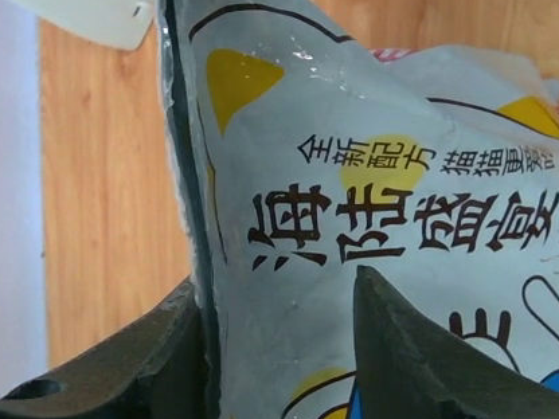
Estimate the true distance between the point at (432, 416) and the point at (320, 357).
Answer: ~10.8 cm
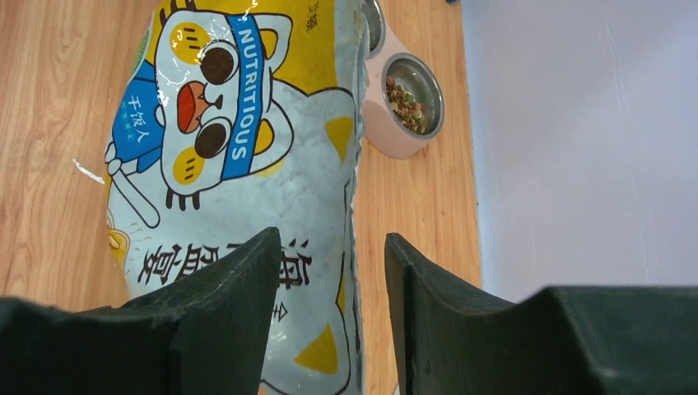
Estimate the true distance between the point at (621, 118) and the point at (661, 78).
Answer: ~6.6 cm
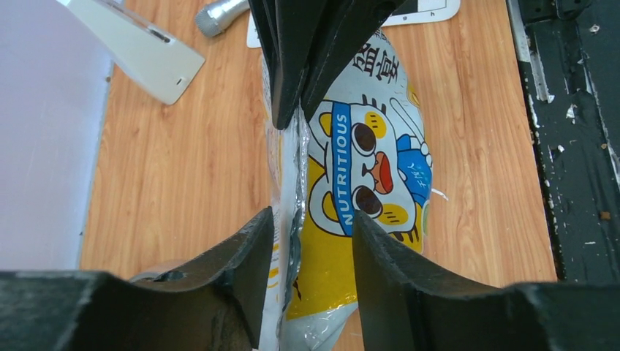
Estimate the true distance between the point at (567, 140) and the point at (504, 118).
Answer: ~6.9 cm
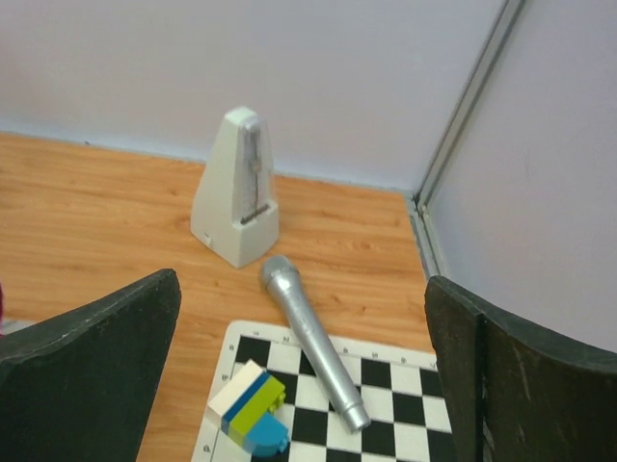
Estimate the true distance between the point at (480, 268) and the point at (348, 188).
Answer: ~27.6 cm
